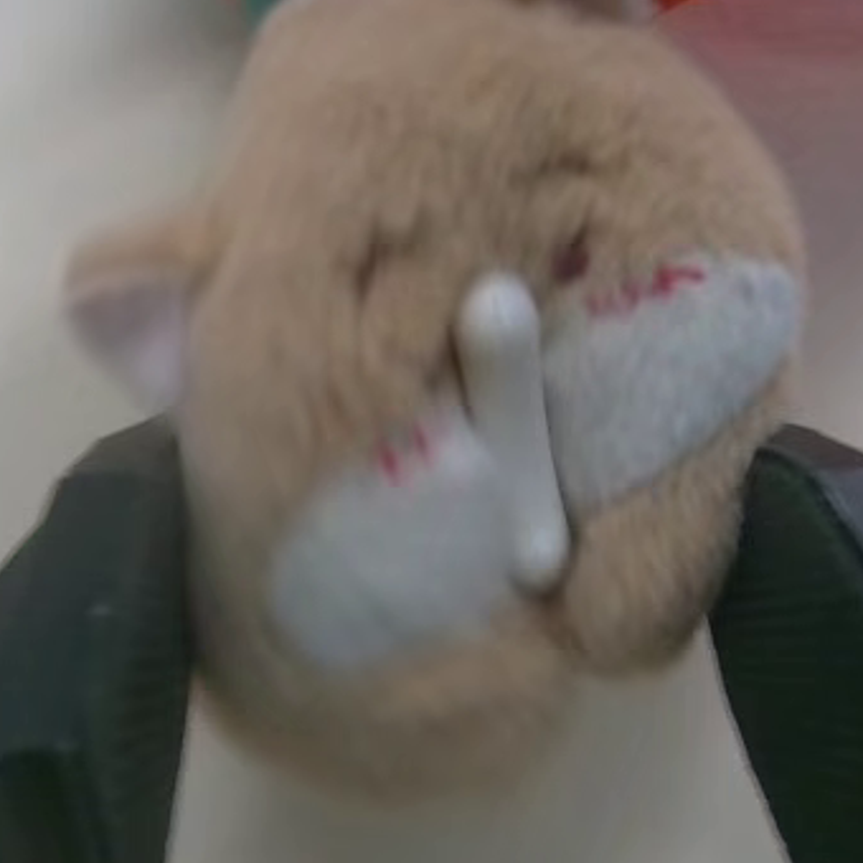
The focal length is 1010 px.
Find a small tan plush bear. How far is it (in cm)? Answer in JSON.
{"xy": [465, 351], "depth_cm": 7.8}
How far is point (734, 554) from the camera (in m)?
0.084
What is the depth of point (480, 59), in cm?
8.5
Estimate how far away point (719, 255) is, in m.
0.082
